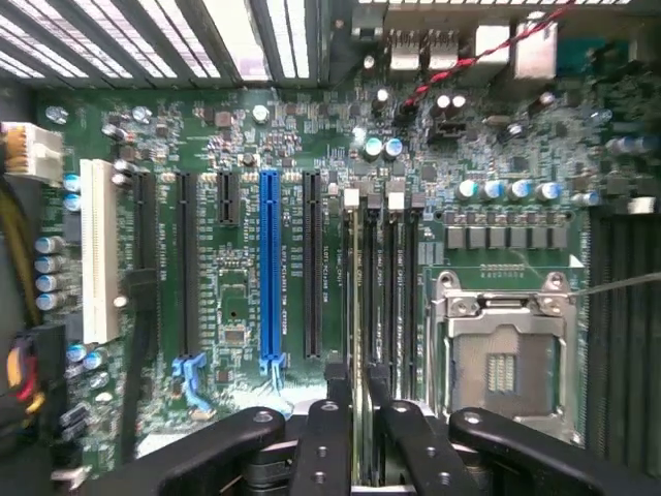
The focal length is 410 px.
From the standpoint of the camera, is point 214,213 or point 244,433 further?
point 214,213

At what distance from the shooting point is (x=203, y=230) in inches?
7.96

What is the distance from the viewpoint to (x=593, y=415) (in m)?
0.21

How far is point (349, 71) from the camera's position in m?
0.20

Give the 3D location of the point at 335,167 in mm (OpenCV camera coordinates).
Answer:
(3, -42, 202)

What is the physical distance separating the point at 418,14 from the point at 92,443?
0.26 metres

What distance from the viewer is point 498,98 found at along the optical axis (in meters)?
0.20

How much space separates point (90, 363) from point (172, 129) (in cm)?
12.1

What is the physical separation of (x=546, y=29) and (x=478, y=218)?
87 millimetres

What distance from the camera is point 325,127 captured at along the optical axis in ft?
0.66

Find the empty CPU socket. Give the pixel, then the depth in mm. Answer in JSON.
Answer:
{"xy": [501, 346], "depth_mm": 203}

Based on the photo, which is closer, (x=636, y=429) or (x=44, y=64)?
(x=44, y=64)

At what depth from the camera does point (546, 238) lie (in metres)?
0.20

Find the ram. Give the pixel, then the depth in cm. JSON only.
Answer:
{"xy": [356, 310], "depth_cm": 19.9}

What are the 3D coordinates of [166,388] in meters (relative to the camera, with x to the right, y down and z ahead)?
(-0.082, 0.068, 0.205)

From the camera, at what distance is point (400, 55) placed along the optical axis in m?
0.18

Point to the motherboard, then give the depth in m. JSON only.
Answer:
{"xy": [249, 310], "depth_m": 0.204}

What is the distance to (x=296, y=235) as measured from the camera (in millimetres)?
203

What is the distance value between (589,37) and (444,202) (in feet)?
0.32

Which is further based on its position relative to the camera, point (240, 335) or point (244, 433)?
point (240, 335)
